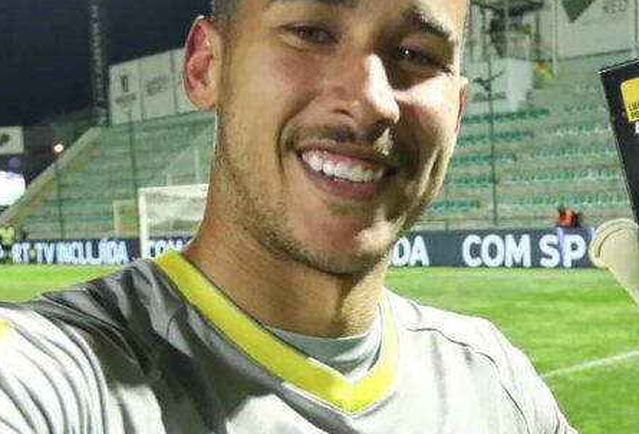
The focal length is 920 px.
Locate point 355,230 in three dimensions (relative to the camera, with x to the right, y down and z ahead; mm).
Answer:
(54, 22, 1407)

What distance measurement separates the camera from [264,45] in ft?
4.66

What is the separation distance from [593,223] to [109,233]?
18722 millimetres

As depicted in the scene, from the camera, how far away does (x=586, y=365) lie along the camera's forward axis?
332 inches

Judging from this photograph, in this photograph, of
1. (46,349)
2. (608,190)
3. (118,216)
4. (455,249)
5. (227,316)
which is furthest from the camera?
(118,216)

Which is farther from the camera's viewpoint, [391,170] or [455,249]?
[455,249]

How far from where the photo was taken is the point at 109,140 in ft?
144

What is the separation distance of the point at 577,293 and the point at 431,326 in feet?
43.3

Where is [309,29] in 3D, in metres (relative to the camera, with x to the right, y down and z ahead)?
(-0.02, -0.27, 1.40)

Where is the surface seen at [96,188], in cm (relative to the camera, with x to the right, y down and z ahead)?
(-985, -122, 4077)

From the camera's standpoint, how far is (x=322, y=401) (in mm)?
1323

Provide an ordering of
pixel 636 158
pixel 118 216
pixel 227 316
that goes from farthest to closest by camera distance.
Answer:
pixel 118 216
pixel 636 158
pixel 227 316

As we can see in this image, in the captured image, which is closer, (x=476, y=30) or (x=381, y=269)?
(x=381, y=269)

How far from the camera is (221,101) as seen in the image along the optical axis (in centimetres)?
151

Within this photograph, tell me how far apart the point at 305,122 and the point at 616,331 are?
384 inches

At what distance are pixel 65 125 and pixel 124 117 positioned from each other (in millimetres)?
7734

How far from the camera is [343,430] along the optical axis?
1.32 meters

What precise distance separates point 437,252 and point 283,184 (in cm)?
1961

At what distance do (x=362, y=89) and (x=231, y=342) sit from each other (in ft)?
1.37

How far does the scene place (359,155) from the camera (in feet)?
4.54

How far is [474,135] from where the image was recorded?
32.3m

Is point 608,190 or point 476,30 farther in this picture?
point 476,30

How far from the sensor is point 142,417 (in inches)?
45.7
